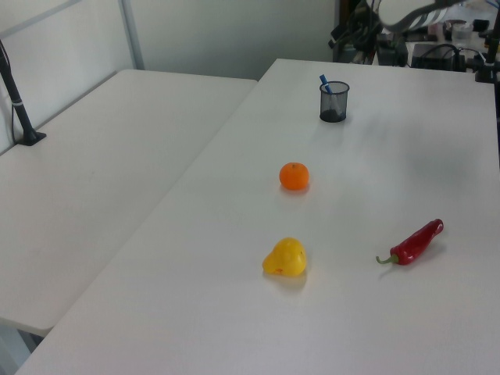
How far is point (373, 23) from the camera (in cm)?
123.9
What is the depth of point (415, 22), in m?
1.062
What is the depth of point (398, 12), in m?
1.040
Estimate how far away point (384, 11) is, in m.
1.062
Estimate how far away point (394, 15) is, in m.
1.049
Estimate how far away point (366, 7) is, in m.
1.217
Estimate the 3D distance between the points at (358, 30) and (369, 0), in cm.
9.9
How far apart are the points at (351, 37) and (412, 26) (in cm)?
32.2
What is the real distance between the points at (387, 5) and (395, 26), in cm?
4.9
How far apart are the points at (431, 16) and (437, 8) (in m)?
0.103
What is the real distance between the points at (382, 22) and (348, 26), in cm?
17.6
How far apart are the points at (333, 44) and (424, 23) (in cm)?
28.4
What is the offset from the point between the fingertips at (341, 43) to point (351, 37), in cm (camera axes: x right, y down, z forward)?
3.3, -2.1, 1.8
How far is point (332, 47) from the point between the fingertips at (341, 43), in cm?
5.2
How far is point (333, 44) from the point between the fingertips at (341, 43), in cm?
5.9
